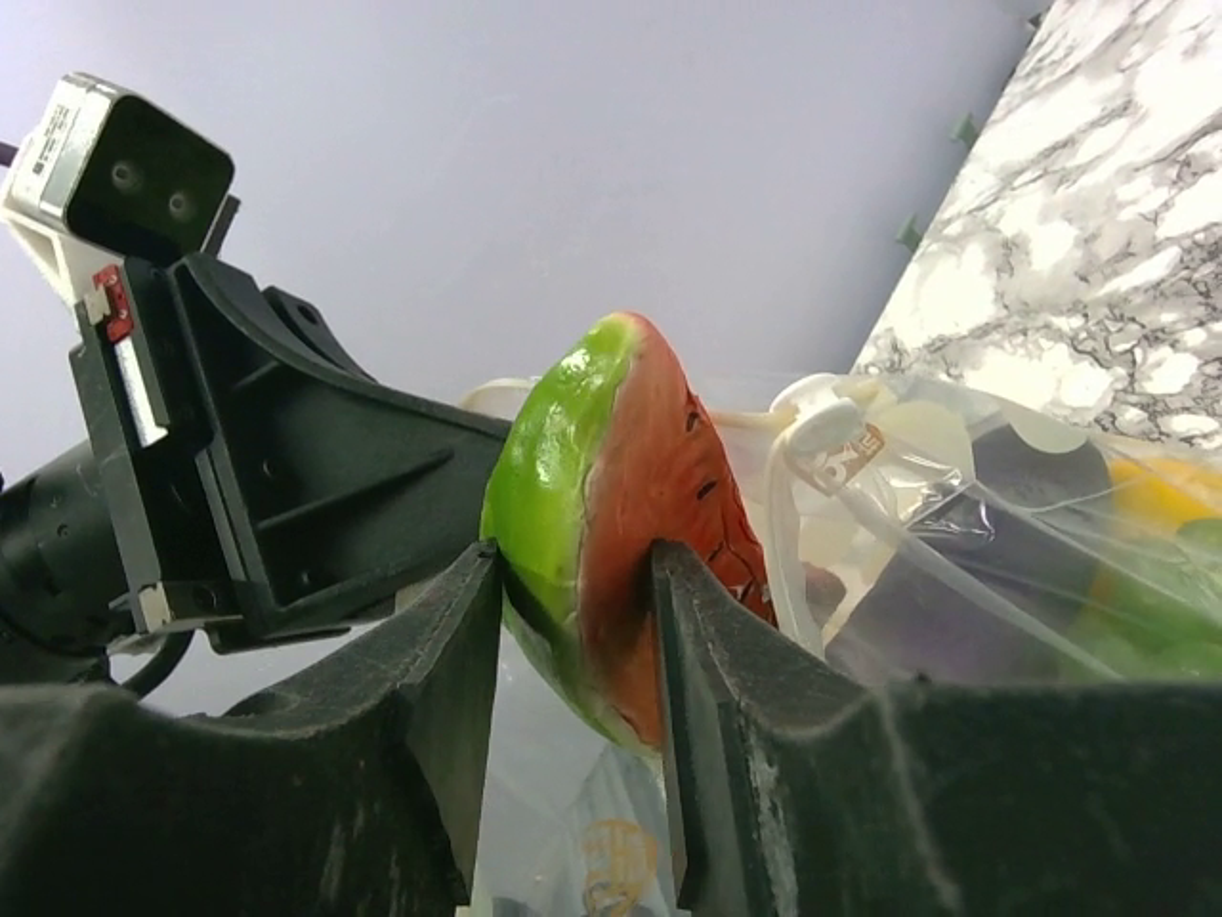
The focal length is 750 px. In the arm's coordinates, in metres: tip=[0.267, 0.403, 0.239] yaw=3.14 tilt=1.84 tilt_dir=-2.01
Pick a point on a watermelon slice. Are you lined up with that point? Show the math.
Watermelon slice: at (613, 467)
Spot straight below the gripper: (587, 562)
Offset right in the picture ≈ 0.024 m
Offset up in the picture ≈ -0.014 m, ignoring height (the point only appears above the landing spot because of the viewpoint)
Picture right, in the arm's axes = (cos(yaw), sin(yaw)) = (cos(3.14), sin(3.14)) = (-1.000, 0.002)
Picture up, in the arm's axes = (-sin(yaw), cos(yaw)) = (-0.002, -1.000)
Move = offset right * picture right + offset up * picture up = 0.024 * (-1.000, 0.002) + (-0.014) * (-0.002, -1.000) = (-0.024, 0.014) m
Target = tip + move = (0.267, 0.403) + (-0.024, 0.014) = (0.243, 0.417) m
Length of the move = sqrt((-0.024)^2 + 0.014^2) = 0.028 m
Lined up (within 0.02 m)? 0.028 >= 0.02, so no
